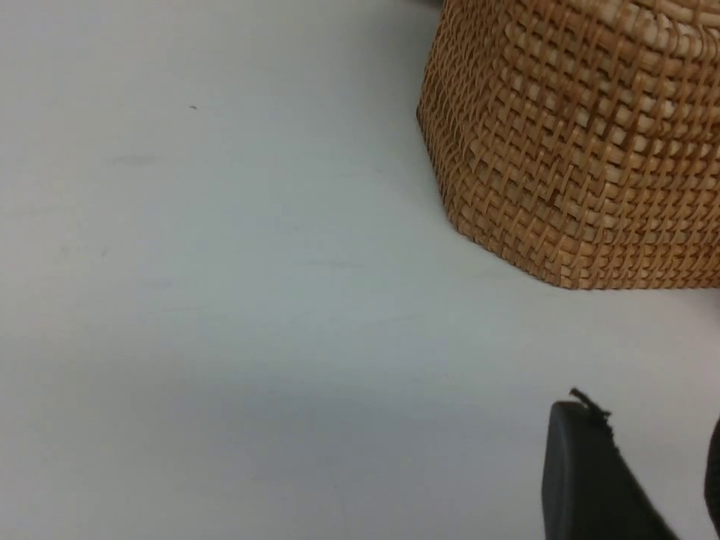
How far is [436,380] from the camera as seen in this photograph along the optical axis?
0.25 meters

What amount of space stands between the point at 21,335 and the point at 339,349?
0.352ft

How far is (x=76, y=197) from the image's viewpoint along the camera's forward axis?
28.4cm

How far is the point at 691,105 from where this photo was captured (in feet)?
0.77

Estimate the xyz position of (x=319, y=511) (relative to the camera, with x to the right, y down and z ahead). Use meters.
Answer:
(-0.012, 0.074, 0.207)

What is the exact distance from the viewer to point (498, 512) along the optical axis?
217 millimetres

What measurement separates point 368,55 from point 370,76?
0.98 inches

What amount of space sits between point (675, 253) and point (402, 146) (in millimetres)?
144

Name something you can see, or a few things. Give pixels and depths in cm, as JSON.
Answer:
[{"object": "open basket", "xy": [643, 142], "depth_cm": 24.5}]

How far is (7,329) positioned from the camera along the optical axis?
0.767ft

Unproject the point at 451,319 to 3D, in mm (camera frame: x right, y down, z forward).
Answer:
(37, 20, 274)

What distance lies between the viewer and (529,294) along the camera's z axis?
29.3 cm

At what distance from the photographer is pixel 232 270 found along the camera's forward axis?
27.1 centimetres

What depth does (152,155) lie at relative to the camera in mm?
313

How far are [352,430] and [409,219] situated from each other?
0.12 metres

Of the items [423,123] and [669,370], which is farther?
[423,123]

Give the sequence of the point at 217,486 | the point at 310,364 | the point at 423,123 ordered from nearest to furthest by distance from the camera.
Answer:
the point at 217,486
the point at 310,364
the point at 423,123

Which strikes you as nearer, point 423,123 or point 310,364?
point 310,364
